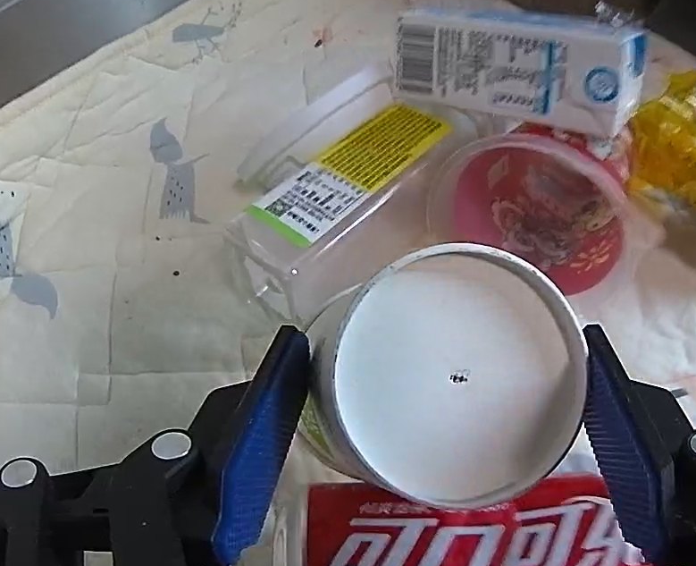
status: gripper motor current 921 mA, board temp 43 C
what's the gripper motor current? 921 mA
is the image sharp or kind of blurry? A bit soft, but readable
What's the depth of the spot at column 14, row 360 in this frame in centimeters? about 23.2 cm
Looking at this photo, what's the depth of the white paper cup near column 459, row 392 in centimeters? about 10.1 cm
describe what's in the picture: A gripper with blue-padded fingers holds a white round container upside down or end-on, over a quilted cream mat with a red can or bottle label, a clear plastic box, a pink-and-clear tub, a white and blue carton and a yellow wrapper.
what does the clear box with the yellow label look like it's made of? Transparent plastic
